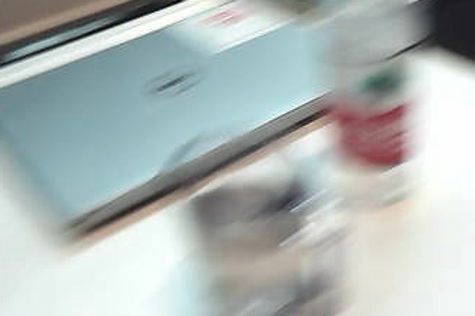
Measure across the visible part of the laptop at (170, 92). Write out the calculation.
True size ≈ 30.7 cm
Edges: (16, 161), (312, 30)
Size in the image = √((312 - 16)² + (161 - 30)²) = 324 px
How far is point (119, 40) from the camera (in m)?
0.677
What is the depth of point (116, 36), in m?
0.695
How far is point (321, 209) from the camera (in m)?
0.335
